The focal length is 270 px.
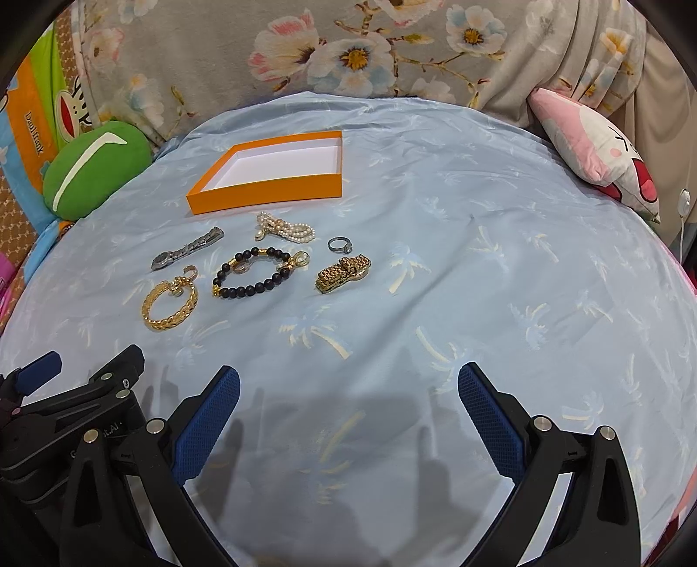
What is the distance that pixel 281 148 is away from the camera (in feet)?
1.433

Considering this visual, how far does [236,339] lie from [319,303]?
2.64 inches

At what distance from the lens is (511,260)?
223mm

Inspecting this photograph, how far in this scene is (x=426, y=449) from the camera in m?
0.125

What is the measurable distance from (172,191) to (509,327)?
0.533 m

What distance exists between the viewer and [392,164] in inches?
14.48

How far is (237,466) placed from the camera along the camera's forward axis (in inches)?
4.71

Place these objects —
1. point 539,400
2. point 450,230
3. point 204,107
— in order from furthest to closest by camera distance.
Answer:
point 204,107 > point 450,230 > point 539,400

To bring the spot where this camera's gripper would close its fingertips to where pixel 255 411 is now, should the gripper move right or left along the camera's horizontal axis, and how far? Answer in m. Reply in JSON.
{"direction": "left", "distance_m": 0.058}

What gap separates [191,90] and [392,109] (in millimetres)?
530

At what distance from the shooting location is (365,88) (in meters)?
0.550

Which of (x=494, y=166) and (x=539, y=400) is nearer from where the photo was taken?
(x=539, y=400)

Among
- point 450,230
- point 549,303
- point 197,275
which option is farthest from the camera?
point 450,230

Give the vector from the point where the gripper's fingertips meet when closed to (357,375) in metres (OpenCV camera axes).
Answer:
(0.004, 0.014, 0.030)

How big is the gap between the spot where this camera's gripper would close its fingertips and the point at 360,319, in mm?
63

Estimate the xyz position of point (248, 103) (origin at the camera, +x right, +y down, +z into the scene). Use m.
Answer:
(-0.267, -0.502, 0.547)

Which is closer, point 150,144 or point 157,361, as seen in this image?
point 157,361

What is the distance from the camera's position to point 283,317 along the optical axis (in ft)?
0.634

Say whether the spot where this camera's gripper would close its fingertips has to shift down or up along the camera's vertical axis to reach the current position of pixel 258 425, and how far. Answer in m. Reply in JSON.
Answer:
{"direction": "down", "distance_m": 0.041}

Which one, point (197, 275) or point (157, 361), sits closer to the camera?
point (157, 361)

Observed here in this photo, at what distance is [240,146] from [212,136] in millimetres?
200

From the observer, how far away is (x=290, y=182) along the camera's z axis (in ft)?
0.951

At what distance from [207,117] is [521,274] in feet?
2.591

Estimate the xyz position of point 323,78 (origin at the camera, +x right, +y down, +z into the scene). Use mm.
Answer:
(-67, -539, 518)

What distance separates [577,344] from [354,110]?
23.56 inches

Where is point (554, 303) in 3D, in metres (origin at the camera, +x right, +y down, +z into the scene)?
(0.181, 0.009, 0.189)

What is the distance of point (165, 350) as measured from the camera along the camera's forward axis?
6.83 inches
